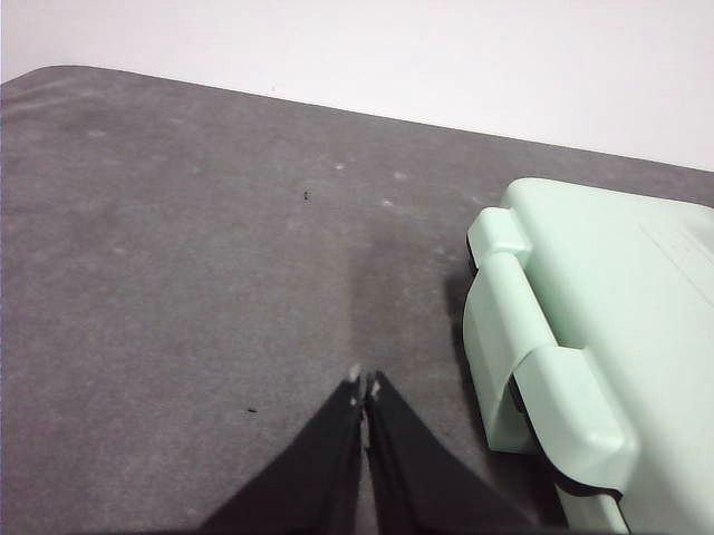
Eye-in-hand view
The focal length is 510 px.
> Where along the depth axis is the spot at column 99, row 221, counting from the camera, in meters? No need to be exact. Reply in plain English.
It's about 0.36 m away.
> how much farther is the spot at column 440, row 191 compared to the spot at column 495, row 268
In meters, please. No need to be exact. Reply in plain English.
It's 0.25 m deeper.
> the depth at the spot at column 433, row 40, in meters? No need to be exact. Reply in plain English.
0.64 m from the camera.
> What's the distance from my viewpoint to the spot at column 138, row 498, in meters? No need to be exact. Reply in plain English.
The depth is 0.21 m.
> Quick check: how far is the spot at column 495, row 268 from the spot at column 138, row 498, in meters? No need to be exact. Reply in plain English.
About 0.20 m.
